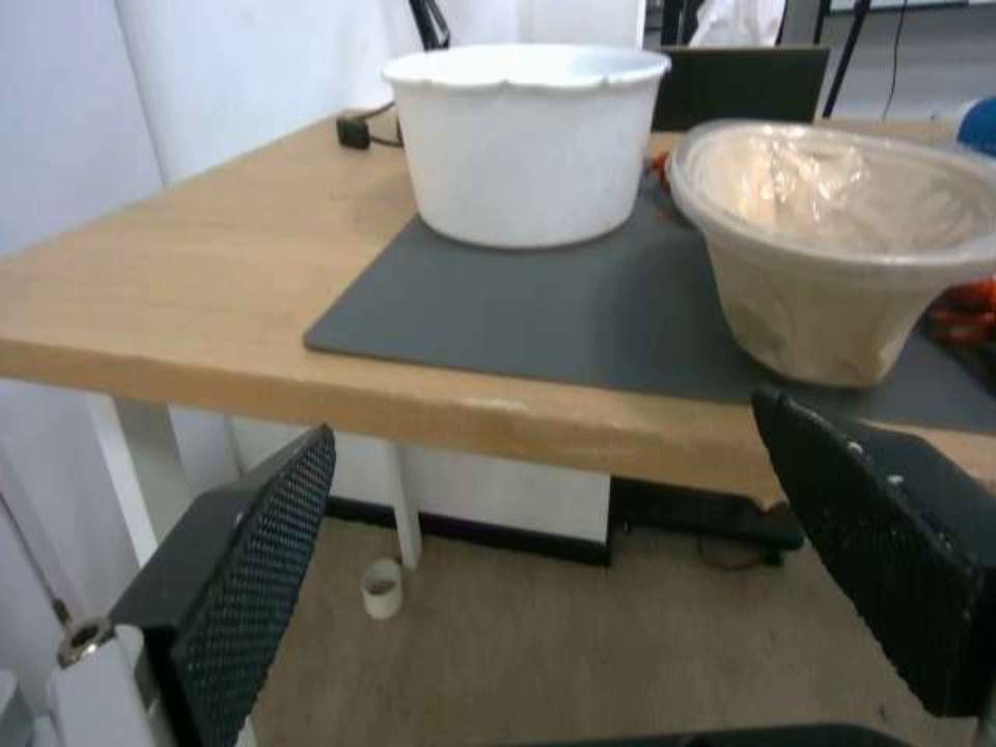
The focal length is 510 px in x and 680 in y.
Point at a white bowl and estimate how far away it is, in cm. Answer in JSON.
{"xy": [523, 133], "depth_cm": 32.3}
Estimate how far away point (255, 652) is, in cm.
8.6
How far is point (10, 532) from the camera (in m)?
0.785
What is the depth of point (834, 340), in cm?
21.1
